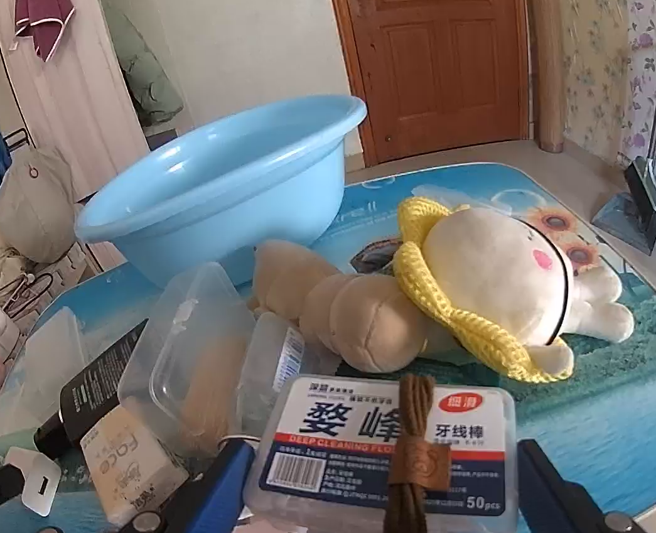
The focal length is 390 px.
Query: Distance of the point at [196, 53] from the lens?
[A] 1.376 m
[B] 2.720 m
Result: A
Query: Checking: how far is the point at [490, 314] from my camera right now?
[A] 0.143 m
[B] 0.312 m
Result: A
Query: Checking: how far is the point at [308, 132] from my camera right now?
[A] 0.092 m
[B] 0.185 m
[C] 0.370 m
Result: C
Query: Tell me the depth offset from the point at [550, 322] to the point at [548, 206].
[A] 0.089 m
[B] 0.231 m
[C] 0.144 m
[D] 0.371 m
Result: C
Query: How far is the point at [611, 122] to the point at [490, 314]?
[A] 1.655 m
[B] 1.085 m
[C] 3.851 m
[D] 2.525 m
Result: A
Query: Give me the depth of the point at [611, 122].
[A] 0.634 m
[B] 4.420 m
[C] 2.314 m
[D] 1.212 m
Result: D
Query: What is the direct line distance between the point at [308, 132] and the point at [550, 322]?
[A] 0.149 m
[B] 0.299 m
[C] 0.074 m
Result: B
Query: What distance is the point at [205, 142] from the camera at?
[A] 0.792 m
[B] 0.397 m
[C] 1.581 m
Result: B
